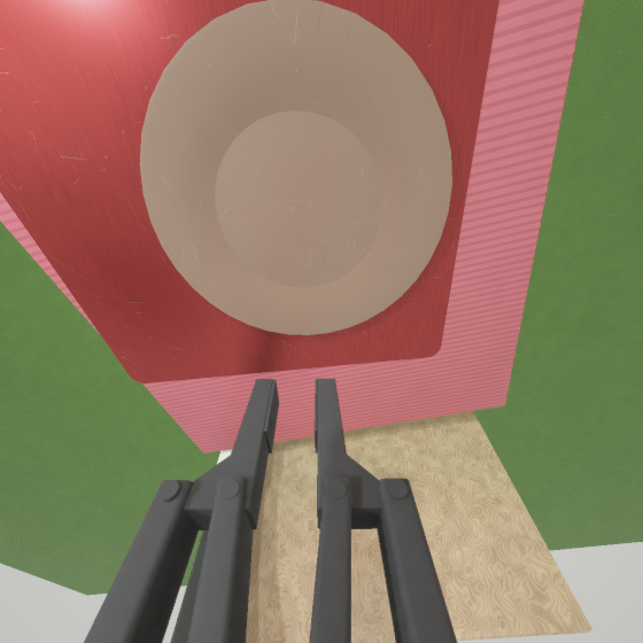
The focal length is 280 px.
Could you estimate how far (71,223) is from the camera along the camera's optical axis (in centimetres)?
26.7

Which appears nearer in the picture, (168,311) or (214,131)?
(214,131)

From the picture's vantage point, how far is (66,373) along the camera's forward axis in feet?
5.130

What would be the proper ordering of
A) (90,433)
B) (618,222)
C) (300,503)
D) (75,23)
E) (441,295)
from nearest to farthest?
(75,23)
(441,295)
(300,503)
(618,222)
(90,433)

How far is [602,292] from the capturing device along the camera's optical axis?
1319 mm

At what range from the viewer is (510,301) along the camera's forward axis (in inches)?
12.76

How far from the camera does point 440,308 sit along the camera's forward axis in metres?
0.327

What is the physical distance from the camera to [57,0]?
7.32 inches

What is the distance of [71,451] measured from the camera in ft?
6.541

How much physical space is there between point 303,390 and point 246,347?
0.353ft

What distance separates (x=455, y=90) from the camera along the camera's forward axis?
0.215 metres

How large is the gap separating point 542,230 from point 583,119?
365 mm

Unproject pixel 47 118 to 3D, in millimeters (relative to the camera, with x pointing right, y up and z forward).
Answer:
(-214, 158, 221)

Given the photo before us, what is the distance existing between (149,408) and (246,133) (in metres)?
1.935

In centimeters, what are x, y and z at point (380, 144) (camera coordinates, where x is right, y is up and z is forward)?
(4.8, 14.3, 22.8)

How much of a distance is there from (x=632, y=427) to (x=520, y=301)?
8.490ft

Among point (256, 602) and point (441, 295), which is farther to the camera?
point (256, 602)
